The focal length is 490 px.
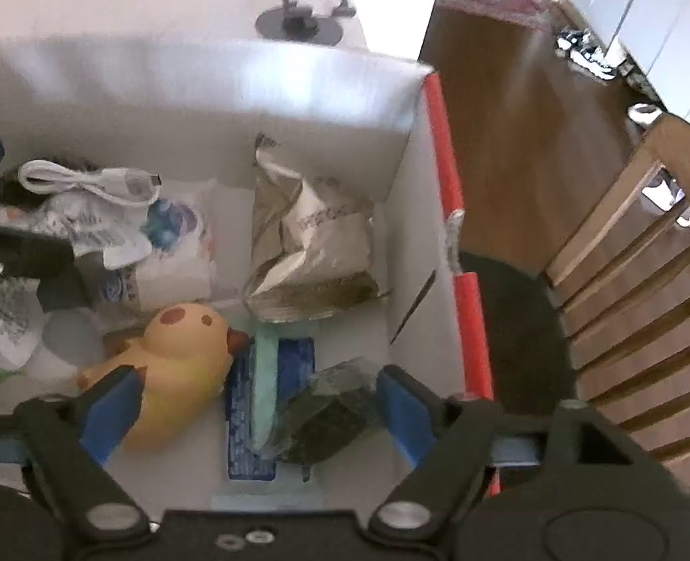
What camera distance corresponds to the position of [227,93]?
246 mm

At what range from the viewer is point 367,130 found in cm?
26.8

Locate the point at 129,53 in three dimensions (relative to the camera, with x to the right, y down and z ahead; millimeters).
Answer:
(-108, -118, 219)

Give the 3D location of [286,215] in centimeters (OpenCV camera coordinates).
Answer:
(-2.9, -3.2, 24.2)

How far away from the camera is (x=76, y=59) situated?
8.52 inches

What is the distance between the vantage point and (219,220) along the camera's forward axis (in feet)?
0.958

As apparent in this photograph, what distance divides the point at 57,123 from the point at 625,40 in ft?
8.200

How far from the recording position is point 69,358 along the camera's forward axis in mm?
198

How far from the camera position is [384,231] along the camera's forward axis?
1.009ft

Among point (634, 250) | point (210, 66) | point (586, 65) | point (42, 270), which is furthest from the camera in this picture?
point (586, 65)

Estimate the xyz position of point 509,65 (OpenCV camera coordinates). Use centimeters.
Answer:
(73.5, -89.0, 188.8)

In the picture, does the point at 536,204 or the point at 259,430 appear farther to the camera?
the point at 536,204

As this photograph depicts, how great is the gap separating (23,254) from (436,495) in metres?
0.150

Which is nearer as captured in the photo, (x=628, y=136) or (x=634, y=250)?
(x=634, y=250)

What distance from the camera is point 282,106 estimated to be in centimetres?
25.4

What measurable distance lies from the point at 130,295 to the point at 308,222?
9.2 cm

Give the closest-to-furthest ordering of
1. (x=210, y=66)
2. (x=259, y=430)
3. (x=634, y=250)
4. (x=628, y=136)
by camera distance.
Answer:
1. (x=259, y=430)
2. (x=210, y=66)
3. (x=634, y=250)
4. (x=628, y=136)

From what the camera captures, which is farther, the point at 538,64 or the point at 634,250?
the point at 538,64

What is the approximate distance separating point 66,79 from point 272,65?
0.118m

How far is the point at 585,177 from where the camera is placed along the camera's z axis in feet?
5.281

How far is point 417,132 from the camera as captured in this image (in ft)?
0.810

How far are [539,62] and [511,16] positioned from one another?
0.378 m

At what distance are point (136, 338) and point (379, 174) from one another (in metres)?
0.171
